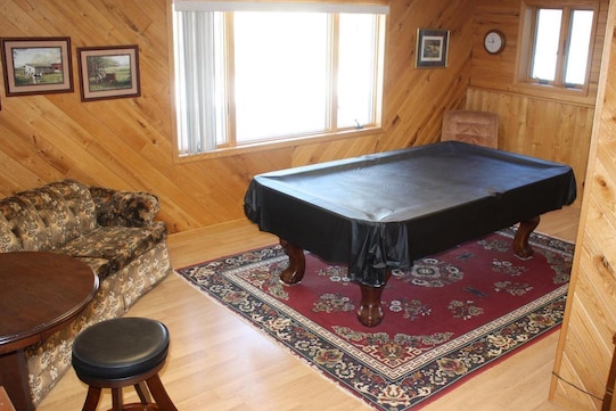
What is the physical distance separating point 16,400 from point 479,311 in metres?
3.10

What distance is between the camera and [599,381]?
3.49 metres

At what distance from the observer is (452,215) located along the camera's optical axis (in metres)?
4.35

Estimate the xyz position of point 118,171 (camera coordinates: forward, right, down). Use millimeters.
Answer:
(5659, -1631, -295)

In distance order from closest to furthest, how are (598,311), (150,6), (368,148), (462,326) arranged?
(598,311) → (462,326) → (150,6) → (368,148)

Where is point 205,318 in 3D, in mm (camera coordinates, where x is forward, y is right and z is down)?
(4620, -726, 799)

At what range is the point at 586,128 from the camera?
6963 mm

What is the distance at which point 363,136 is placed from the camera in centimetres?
736

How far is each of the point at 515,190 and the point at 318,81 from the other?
9.33ft

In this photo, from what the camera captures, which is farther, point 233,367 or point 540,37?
point 540,37

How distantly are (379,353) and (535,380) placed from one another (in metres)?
0.96

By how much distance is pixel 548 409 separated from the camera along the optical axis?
3.60m

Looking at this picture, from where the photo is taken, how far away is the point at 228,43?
19.9ft

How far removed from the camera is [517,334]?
440 cm

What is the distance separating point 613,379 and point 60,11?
14.9 ft

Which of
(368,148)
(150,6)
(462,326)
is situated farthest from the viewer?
(368,148)

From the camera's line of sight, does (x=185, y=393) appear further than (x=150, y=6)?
No

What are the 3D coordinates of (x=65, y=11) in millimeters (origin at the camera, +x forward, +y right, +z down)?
(5086, -1872, -1495)

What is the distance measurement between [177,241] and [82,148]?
1195 millimetres

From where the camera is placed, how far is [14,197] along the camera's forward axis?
15.0 ft

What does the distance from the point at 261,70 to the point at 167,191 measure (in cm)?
154

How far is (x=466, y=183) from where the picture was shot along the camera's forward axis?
4.99 m

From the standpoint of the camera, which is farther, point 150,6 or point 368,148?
point 368,148
